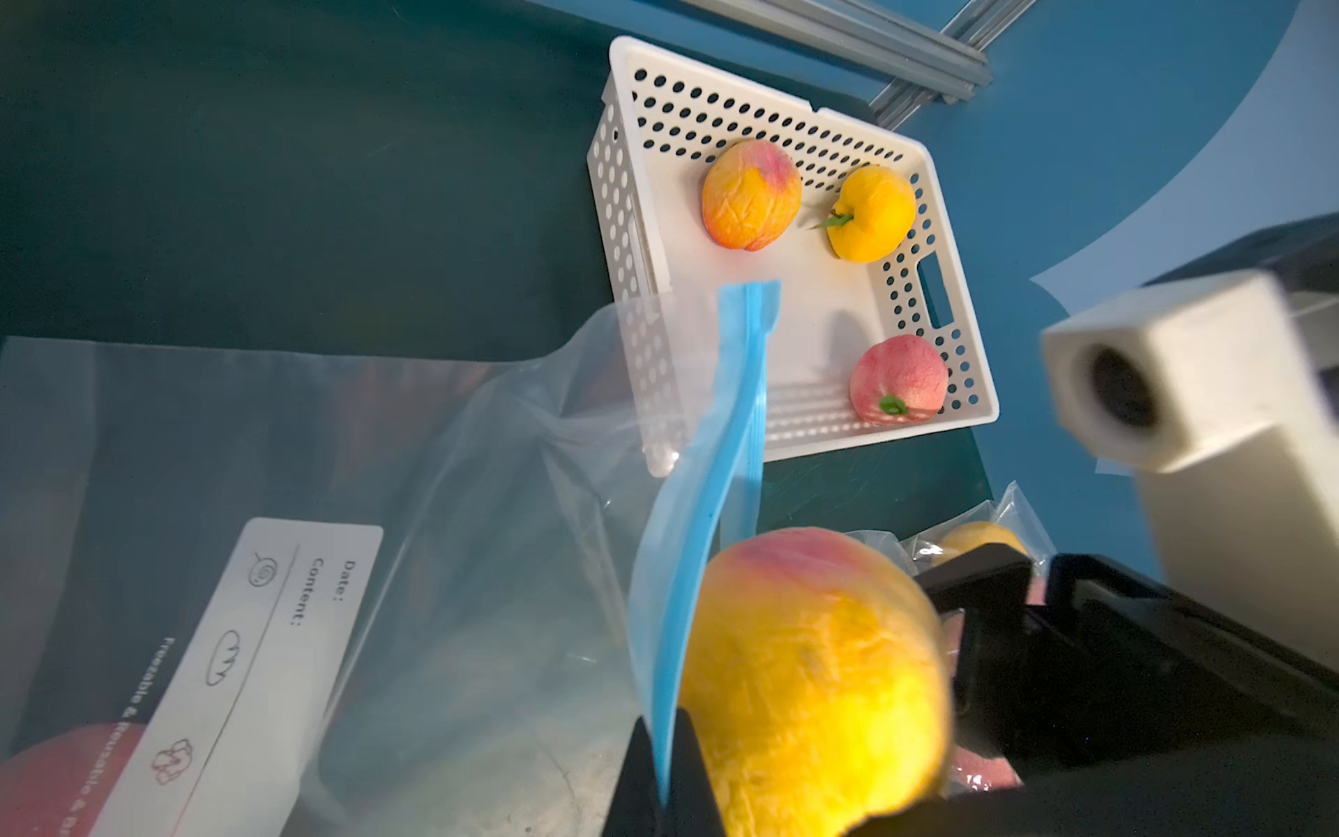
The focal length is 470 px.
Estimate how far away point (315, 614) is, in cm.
22.0
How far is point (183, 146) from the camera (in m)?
0.231
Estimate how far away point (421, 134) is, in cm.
28.8
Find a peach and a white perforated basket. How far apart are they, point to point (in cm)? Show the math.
Peach: pixel (750, 190), depth: about 34.5 cm
White perforated basket: pixel (685, 109), depth: about 33.6 cm
Difference across the image: about 6.9 cm
Depth difference = 34.5 - 33.6 = 0.9 cm
Total distance = sqrt(difference across the image^2 + depth difference^2) = sqrt(6.9^2 + 0.9^2) = 7.0 cm
